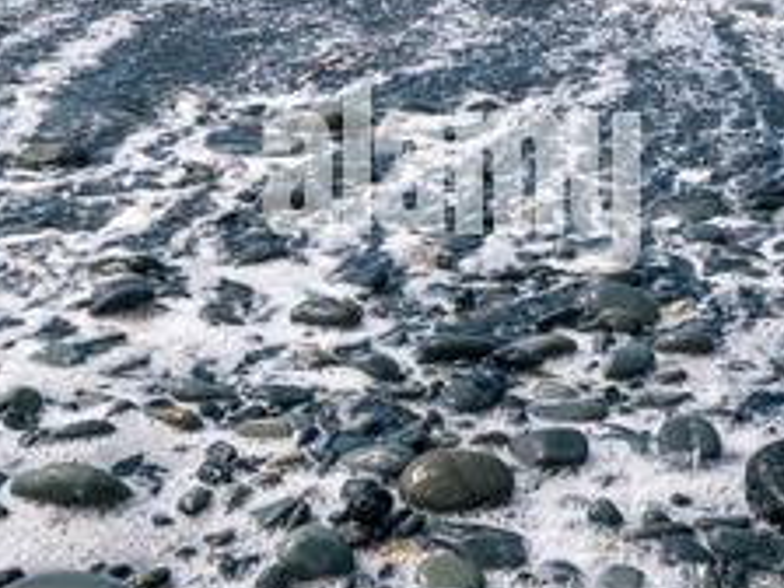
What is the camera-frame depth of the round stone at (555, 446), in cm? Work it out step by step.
Opposite edges: (511, 448), (589, 448)
Actual span across the line of sight ≈ 18.6 cm
Span in pixels = 589 − 511 = 78 px
Focal length ≈ 1350 px
Depth = focal length × actual span / span in pixels = 1350 × 18.6 / 78 = 321.9 cm
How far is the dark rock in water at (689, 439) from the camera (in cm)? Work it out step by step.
Opposite edges: (656, 439), (720, 439)
Actual span across the line of sight ≈ 15.6 cm
Span in pixels = 720 − 656 = 64 px
Depth = focal length × actual span / span in pixels = 1350 × 15.6 / 64 = 329.1 cm
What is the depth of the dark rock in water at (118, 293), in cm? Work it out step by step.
Opposite edges: (88, 305), (156, 290)
Actual span across the line of sight ≈ 19.9 cm
Span in pixels = √((156 − 88)² + (305 − 290)²) = 70 px
Depth = focal length × actual span / span in pixels = 1350 × 19.9 / 70 = 383.8 cm
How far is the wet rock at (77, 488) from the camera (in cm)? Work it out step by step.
Opposite edges: (11, 481), (130, 492)
Actual span across the line of sight ≈ 26.6 cm
Span in pixels = √((130 − 11)² + (492 − 481)²) = 120 px
Depth = focal length × actual span / span in pixels = 1350 × 26.6 / 120 = 299.2 cm
